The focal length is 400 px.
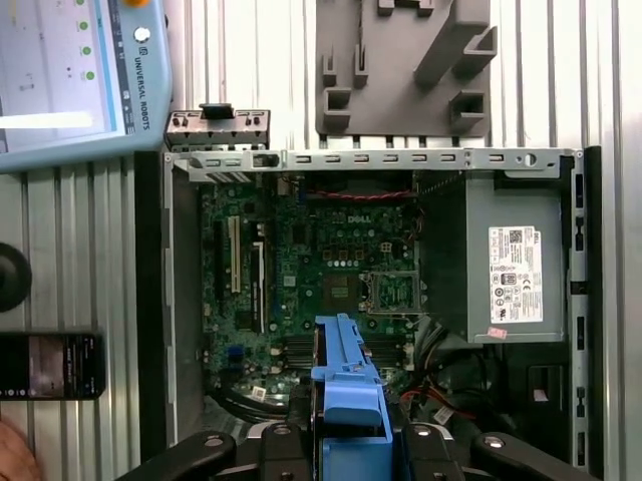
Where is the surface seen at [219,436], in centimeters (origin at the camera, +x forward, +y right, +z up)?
(10.6, -2.7, -5.1)

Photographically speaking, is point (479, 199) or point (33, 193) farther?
point (33, 193)

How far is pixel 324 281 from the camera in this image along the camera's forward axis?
45.6 cm

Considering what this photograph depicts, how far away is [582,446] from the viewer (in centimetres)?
31.0

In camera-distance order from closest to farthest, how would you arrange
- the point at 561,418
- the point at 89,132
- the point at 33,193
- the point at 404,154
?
the point at 404,154, the point at 561,418, the point at 89,132, the point at 33,193

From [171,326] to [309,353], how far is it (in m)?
0.190

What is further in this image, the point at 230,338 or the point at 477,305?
the point at 230,338

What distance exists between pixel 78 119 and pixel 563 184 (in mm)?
488

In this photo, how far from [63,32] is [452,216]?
0.463 m

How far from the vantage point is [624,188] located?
0.476 m

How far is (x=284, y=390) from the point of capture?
45.1 cm

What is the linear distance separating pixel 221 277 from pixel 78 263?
0.582ft

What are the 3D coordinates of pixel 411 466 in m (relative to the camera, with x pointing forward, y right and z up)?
(0.094, 0.022, -0.053)

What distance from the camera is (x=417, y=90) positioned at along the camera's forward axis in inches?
18.37

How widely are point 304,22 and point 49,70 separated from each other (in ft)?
0.965

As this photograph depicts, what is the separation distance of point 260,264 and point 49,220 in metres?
0.281

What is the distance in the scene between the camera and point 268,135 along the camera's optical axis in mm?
344

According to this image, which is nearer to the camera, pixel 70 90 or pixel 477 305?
pixel 477 305

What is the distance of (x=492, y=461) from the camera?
0.101 meters

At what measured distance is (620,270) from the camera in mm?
477

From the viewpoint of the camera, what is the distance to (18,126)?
1.445 feet

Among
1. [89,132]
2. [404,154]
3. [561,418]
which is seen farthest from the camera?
[89,132]

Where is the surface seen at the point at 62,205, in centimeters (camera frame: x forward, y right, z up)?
(46.8, -30.8, 4.7)
